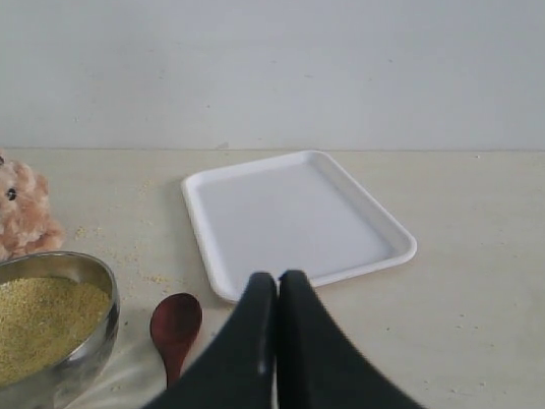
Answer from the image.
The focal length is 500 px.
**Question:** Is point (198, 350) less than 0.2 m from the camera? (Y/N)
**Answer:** N

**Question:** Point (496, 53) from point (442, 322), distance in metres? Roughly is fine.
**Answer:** 0.35 m

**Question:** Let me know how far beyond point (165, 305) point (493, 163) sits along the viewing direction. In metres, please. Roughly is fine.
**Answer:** 0.21 m

